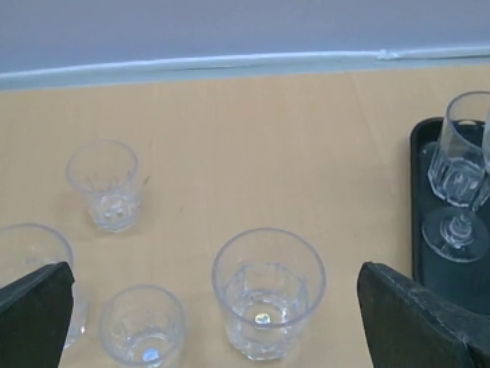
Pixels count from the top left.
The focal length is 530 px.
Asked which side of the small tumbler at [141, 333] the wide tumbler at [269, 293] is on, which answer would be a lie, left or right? Left.
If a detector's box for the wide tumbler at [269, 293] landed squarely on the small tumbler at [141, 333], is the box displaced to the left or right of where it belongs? Left.
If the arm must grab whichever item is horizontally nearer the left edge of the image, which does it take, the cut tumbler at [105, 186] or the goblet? The cut tumbler.
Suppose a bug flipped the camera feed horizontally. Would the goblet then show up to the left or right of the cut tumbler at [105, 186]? Left.
